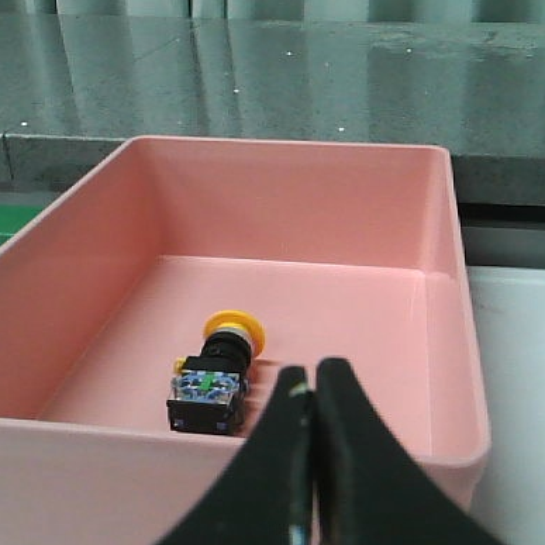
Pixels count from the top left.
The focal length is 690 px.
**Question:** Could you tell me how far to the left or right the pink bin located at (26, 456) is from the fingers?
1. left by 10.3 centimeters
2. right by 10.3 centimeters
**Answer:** 1

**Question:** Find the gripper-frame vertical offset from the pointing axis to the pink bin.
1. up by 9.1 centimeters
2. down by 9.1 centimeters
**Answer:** 2

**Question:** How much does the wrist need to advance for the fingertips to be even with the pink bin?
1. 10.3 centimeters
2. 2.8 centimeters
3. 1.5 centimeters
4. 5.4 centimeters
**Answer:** 1

